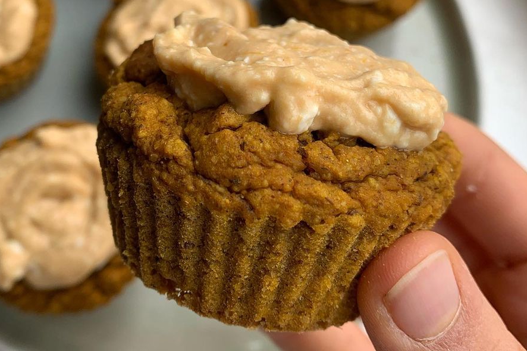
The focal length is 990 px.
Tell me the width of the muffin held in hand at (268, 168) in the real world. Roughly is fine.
2 inches
